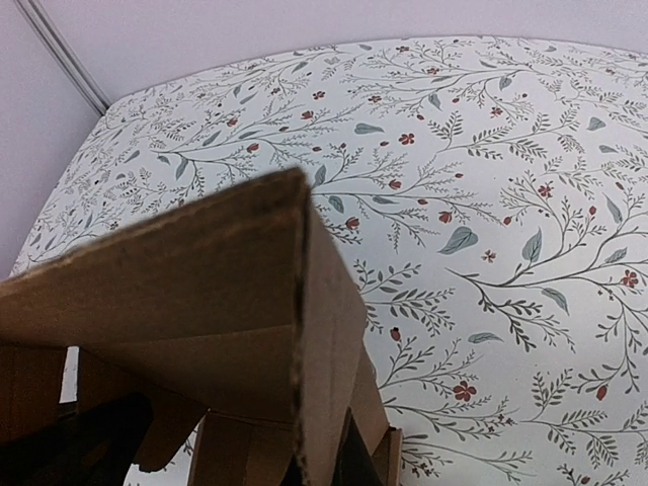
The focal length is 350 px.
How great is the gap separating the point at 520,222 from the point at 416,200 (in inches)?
3.56

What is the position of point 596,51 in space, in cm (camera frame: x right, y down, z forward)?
(39.7, -27.8, 34.2)

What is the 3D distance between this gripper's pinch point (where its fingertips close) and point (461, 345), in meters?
0.153

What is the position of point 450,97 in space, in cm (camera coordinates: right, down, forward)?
(13.9, -16.0, 34.6)

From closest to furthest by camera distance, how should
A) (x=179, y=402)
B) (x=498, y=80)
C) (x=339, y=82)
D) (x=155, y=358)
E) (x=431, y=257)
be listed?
1. (x=155, y=358)
2. (x=179, y=402)
3. (x=431, y=257)
4. (x=498, y=80)
5. (x=339, y=82)

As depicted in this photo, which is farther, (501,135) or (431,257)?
(501,135)

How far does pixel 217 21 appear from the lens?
18.29 inches

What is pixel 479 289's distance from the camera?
232 mm

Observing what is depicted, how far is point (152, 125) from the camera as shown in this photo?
490 mm

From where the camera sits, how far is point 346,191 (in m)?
0.309

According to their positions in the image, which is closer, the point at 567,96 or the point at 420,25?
the point at 567,96

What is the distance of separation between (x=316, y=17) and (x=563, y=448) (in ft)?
1.877

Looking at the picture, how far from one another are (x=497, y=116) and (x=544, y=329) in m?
0.223

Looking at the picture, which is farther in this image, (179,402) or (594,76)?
(594,76)

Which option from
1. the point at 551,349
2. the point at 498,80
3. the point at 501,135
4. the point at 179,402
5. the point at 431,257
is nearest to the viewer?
the point at 179,402

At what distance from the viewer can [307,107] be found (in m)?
0.395

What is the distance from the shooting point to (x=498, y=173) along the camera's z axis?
27.8 centimetres

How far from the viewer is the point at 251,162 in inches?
14.41

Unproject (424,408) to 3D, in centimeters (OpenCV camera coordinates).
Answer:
(6.4, 10.8, 20.0)

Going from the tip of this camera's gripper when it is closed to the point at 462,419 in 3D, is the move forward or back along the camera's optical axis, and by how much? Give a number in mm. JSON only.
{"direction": "forward", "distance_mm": 96}

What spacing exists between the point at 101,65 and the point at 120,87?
0.068 meters

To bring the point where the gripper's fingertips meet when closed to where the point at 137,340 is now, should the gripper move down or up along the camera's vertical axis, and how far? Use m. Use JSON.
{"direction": "up", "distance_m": 0.025}

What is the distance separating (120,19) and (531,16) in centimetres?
67.2

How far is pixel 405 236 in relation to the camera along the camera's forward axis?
0.270 m

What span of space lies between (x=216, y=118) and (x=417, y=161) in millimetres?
284

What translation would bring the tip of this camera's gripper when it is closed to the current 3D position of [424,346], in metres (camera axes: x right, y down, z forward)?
(0.066, 0.019, 0.128)

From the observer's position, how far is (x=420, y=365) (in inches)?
8.49
